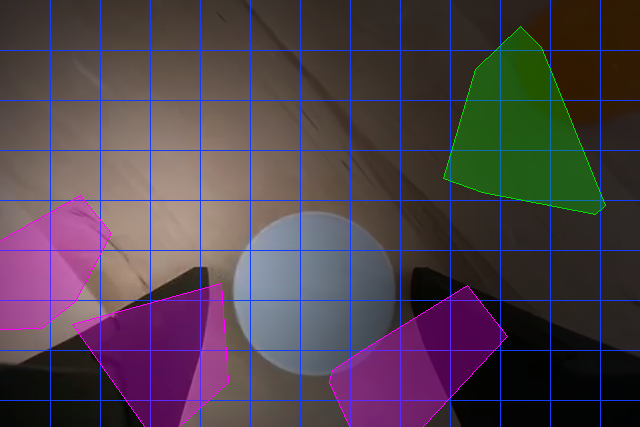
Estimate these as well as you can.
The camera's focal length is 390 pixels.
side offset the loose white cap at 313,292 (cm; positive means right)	-0.1
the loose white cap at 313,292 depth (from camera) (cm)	10.4
